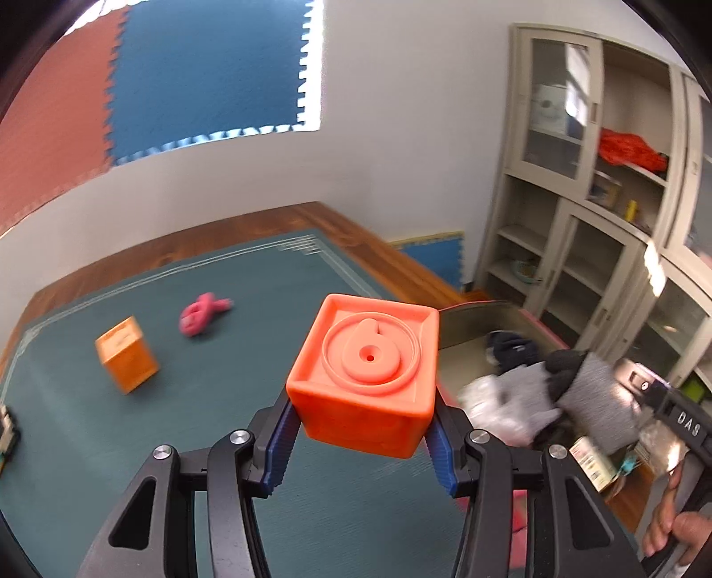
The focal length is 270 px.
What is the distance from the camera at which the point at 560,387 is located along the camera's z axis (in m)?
0.18

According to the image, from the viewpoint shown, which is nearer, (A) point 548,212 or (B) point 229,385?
(B) point 229,385

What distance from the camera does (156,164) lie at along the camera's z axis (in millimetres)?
480

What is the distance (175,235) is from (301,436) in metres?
0.64

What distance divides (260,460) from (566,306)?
5.385 feet

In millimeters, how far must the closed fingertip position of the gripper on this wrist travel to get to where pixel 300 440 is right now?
131

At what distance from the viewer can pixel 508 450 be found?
0.07 m

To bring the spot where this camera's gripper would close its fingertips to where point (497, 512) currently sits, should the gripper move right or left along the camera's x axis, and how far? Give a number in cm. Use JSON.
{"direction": "right", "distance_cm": 3.1}

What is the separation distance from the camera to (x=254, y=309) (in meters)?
0.36

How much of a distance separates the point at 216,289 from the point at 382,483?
0.36 meters

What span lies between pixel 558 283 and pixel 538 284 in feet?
1.08

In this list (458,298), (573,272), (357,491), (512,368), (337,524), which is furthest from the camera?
(573,272)

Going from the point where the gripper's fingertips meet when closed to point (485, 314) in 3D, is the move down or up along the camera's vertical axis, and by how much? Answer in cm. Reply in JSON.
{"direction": "up", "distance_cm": 3.2}

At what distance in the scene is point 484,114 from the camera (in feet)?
2.91

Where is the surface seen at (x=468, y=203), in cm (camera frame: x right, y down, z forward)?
(51.5, -51.5, 115.6)

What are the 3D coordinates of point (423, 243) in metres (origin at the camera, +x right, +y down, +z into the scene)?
(0.272, -0.289, 1.115)

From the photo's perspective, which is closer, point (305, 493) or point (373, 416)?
point (373, 416)

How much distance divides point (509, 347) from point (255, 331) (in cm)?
30.3

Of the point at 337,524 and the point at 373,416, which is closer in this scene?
the point at 373,416

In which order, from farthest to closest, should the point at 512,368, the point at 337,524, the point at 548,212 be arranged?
the point at 548,212
the point at 512,368
the point at 337,524

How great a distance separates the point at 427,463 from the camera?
20.7 cm

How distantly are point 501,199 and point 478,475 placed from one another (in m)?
1.50

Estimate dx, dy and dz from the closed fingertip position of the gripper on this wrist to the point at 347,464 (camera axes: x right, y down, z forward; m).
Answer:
(-0.010, 0.093, 0.075)

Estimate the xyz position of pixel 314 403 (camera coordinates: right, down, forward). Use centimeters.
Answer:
(-1.6, 3.2, 9.2)

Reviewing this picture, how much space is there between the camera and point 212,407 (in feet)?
0.77

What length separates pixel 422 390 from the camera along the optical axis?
88mm

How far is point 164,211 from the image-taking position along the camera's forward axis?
22.14 inches
